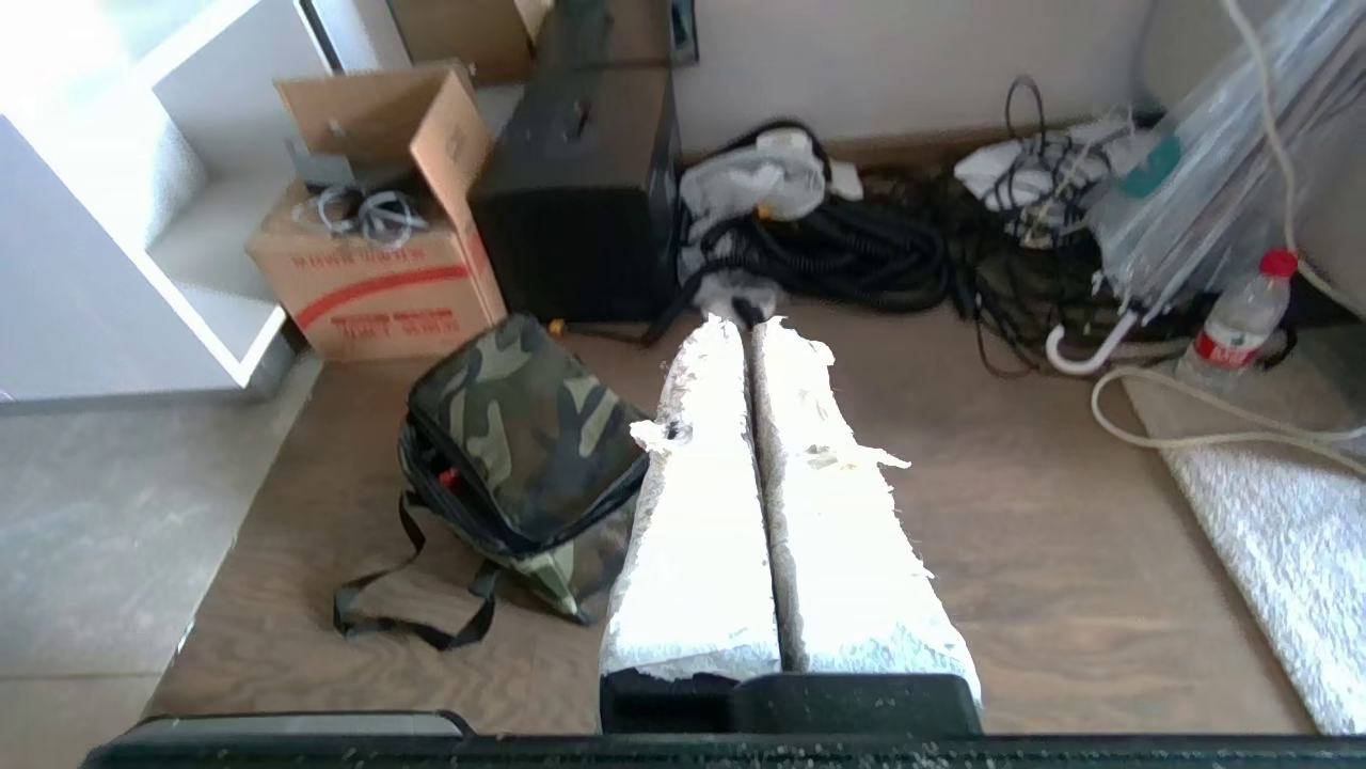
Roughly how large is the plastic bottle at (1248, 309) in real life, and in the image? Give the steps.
Actual size ≈ 19.5 cm
Endpoints: (1198, 386), (1288, 251)
Size in the image = sqrt((1288 - 1198)^2 + (386 - 251)^2) = 162 px
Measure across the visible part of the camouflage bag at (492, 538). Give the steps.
Actual size ≈ 35.0 cm
Endpoints: (453, 647), (563, 348)
Size in the image = sqrt((563 - 453)^2 + (647 - 348)^2) = 319 px
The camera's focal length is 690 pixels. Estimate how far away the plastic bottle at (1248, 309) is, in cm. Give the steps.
Distance from the camera = focal length * actual size / size in the image = 690 * 19.5 / 162 = 83.1 cm
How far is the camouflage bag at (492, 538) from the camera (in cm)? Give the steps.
Distance from the camera = focal length * actual size / size in the image = 690 * 35.0 / 319 = 75.7 cm
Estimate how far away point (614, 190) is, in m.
0.919
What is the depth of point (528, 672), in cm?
74.7
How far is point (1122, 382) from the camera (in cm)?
91.5
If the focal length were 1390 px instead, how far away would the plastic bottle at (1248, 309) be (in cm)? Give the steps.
Distance from the camera = focal length * actual size / size in the image = 1390 * 19.5 / 162 = 167.3 cm
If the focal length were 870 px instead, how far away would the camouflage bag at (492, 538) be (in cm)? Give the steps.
Distance from the camera = focal length * actual size / size in the image = 870 * 35.0 / 319 = 95.5 cm
